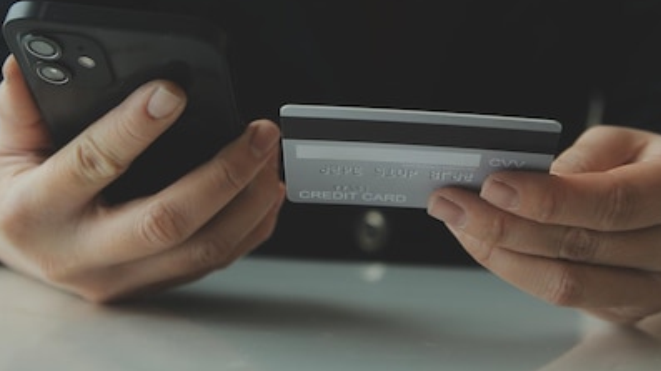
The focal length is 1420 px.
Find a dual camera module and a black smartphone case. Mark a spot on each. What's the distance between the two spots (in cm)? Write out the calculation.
Dual camera module: pixel (52, 59), depth ≈ 43.7 cm
Black smartphone case: pixel (115, 69), depth ≈ 43.9 cm
Gap across the image ≈ 1.9 cm
Depth gap = 43.9 - 43.7 = 0.2 cm
Distance = √(gap across the image² + depth gap²) = √(1.9² + 0.2²) = 1.9 cm
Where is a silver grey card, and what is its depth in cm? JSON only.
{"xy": [403, 152], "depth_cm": 43.0}
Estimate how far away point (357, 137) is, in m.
0.428
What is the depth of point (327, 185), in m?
0.448
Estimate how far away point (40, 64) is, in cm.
44.0
